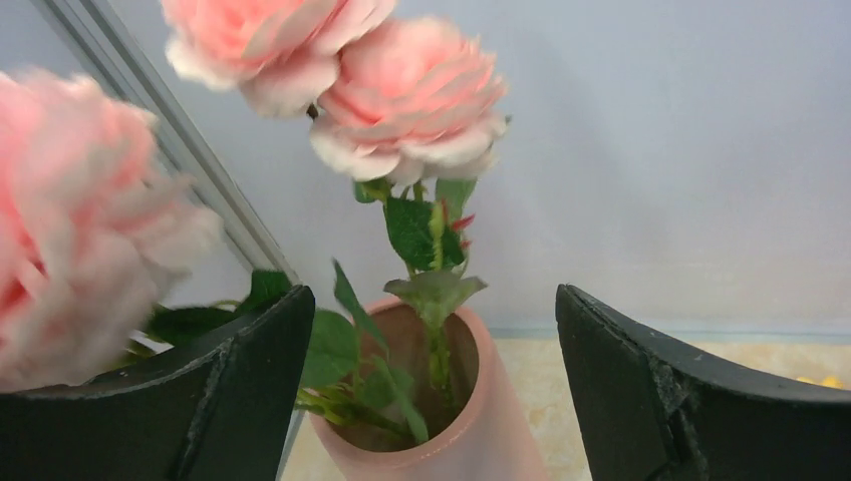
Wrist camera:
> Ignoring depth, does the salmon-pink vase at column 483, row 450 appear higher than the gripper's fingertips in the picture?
No
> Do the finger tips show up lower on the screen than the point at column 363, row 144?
Yes
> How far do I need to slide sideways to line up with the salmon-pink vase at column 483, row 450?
Right 2.2 centimeters
